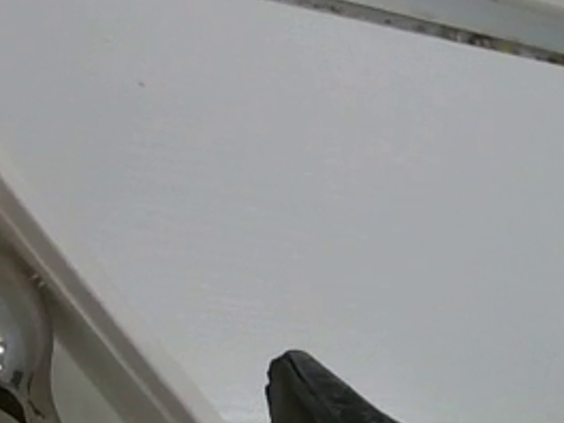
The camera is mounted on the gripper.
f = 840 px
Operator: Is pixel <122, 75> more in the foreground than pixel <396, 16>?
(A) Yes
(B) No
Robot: A
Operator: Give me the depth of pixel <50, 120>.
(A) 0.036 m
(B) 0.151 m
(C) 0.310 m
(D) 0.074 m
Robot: C
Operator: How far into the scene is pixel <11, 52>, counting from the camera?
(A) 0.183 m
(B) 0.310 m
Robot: B
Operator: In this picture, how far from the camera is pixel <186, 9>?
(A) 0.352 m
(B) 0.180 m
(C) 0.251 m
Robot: A
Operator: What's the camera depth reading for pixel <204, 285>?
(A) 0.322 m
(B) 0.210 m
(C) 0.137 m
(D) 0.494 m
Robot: A
